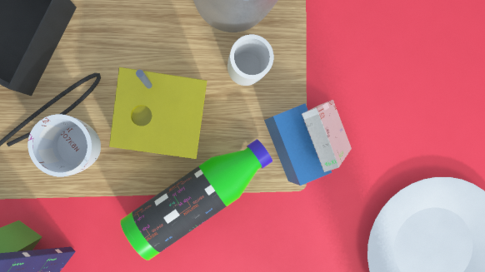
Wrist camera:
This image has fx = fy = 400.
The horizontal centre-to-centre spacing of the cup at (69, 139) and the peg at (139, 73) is 10.4 centimeters.
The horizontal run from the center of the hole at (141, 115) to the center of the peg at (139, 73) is 3.1 centimeters.
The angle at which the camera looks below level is 83°.
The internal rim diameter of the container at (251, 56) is 3.6 centimeters.
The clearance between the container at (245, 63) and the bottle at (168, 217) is 6.0 centimeters.
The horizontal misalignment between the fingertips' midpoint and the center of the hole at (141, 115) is 10.7 centimeters.
